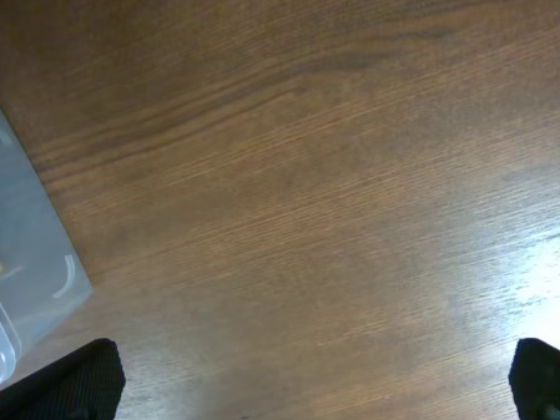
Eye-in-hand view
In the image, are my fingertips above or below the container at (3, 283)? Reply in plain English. In the image, the fingertips are below the container at (3, 283).
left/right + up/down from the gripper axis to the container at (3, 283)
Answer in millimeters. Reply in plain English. Aligning the claw with the container at (3, 283) in the gripper's frame takes 180 millimeters to the left and 64 millimeters down.
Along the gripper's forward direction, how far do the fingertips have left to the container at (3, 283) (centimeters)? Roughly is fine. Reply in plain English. The container at (3, 283) lies ahead of the gripper tips, along the gripper axis, by 12 centimeters.
